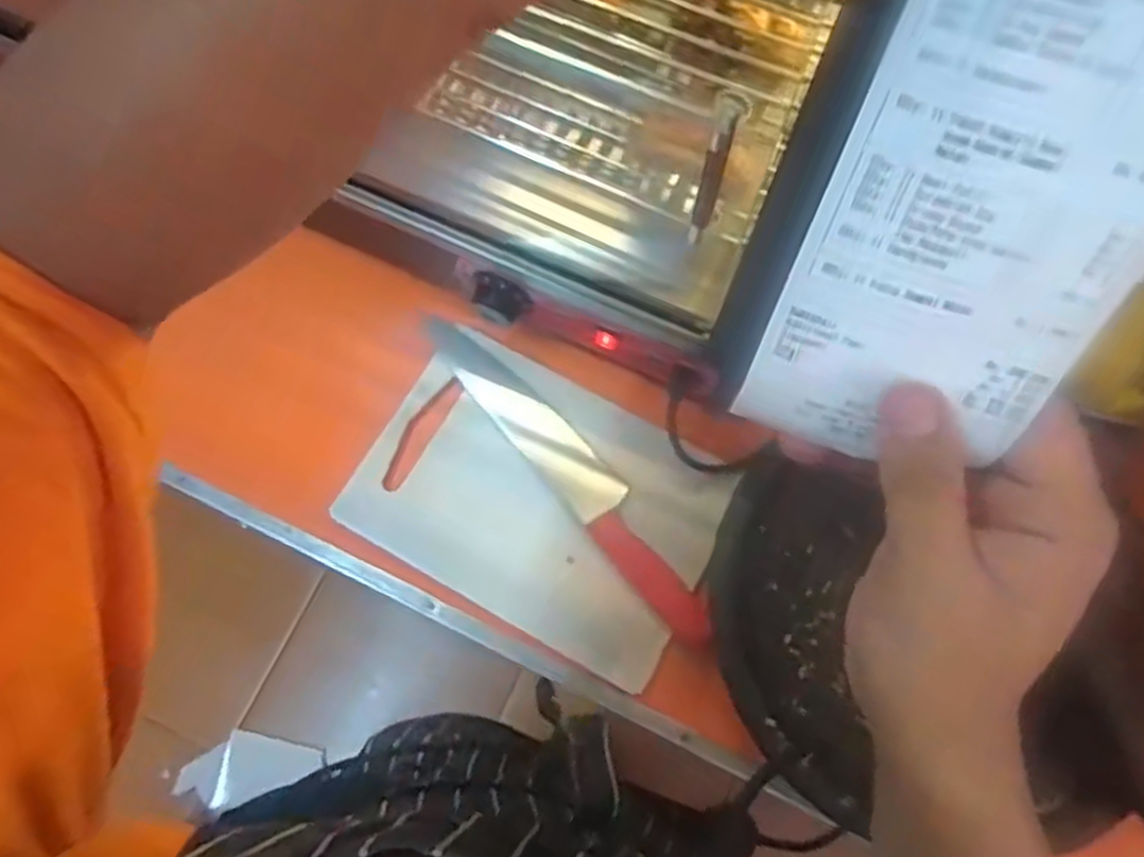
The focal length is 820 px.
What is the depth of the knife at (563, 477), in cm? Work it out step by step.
Edges: (437, 319), (708, 641)
True size across the line of sight: about 36.0 cm
Size in pixels = sqrt((708 - 437)^2 + (641 - 319)^2) = 421 px
Depth = focal length * true size / size in pixels = 820 * 36.0 / 421 = 70.1 cm
